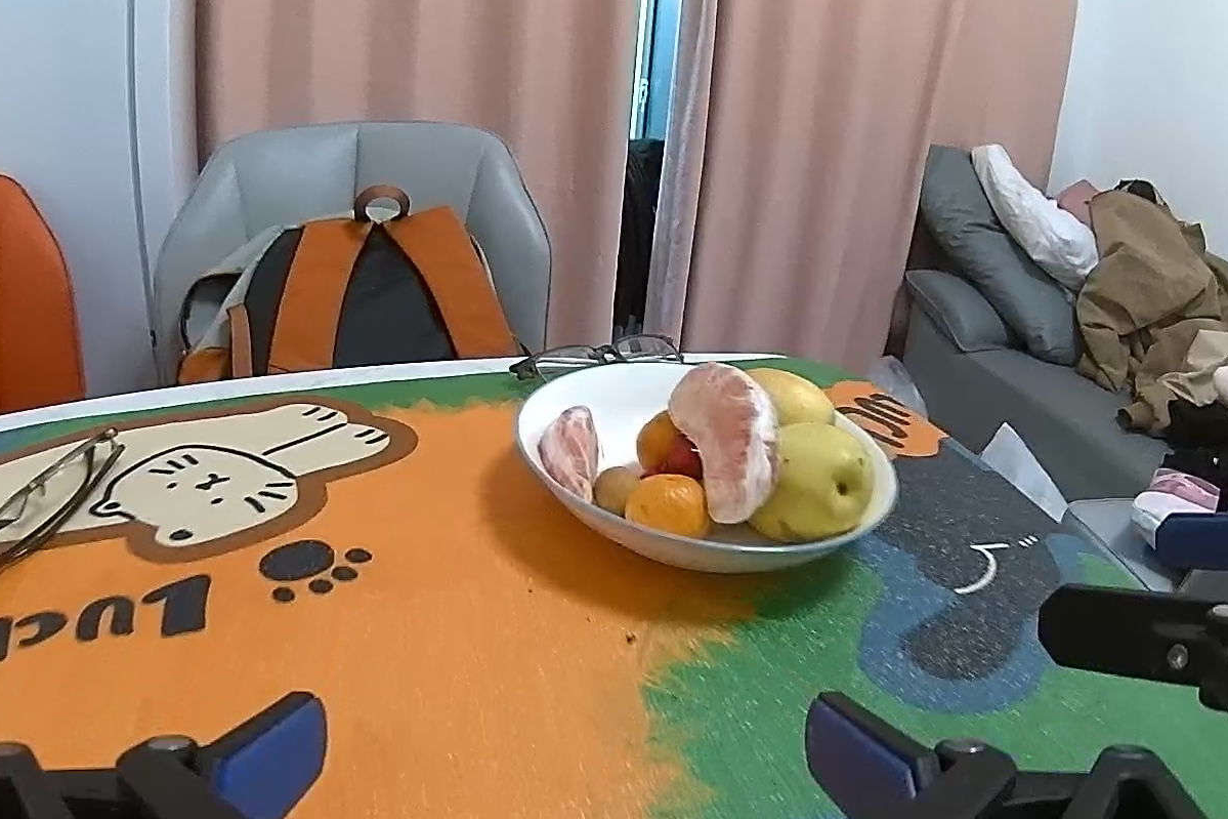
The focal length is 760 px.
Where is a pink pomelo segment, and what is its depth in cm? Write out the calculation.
Pixel: (727, 415)
Edges: (699, 452), (778, 421)
Apparent size = √((778 - 699)² + (452 - 421)²) = 85 px
Real size ≈ 4.0 cm
Distance from the camera = focal length × real size / apparent size = 760 × 4.0 / 85 = 35.8 cm
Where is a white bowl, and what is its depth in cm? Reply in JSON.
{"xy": [625, 397], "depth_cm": 45.8}
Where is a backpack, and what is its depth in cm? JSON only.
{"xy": [357, 290], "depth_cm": 74.6}
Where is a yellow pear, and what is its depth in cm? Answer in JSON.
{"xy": [823, 471], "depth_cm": 33.2}
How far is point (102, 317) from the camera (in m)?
0.912
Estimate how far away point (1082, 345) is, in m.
1.684
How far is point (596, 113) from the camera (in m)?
1.447
